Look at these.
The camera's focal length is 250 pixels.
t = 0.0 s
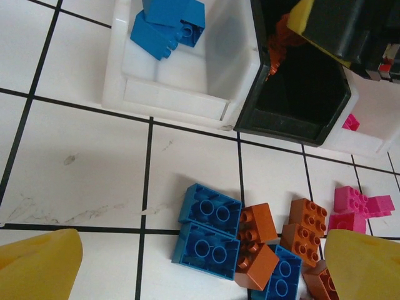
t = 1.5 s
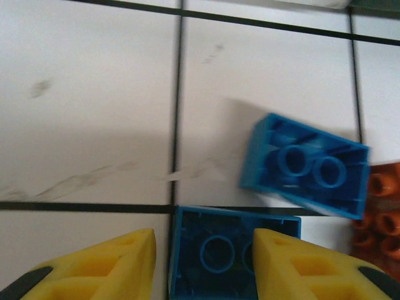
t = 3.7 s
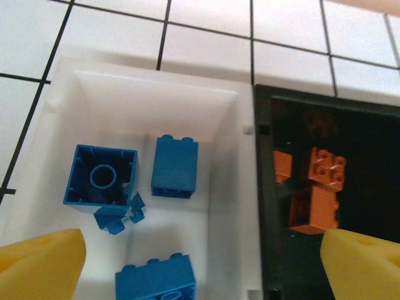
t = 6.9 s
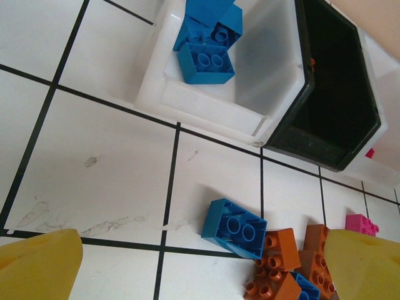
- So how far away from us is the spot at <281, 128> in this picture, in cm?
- 21.8cm
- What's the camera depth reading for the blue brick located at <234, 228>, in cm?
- 19.7cm
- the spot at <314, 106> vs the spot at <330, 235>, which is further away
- the spot at <314, 106>
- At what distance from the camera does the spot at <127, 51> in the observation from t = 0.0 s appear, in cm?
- 25.0cm
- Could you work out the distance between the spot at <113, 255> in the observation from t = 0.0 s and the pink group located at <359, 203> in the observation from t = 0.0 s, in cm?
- 28.6cm
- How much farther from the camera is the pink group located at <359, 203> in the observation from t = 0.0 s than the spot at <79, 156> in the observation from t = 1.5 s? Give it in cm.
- 19.0cm
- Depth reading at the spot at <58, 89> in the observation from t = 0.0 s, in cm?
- 20.9cm
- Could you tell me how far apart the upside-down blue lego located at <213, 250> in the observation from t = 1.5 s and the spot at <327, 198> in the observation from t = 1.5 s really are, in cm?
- 5.4cm
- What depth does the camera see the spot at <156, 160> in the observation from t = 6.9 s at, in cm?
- 19.9cm
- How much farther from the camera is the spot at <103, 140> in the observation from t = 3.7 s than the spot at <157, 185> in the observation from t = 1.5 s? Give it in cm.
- 9.5cm
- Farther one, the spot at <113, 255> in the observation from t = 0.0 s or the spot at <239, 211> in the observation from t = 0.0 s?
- the spot at <239, 211> in the observation from t = 0.0 s
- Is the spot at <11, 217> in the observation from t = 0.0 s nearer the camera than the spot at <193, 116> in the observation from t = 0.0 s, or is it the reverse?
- the spot at <11, 217> in the observation from t = 0.0 s
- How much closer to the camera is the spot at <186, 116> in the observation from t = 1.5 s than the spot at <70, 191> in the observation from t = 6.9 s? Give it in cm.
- 4.1cm
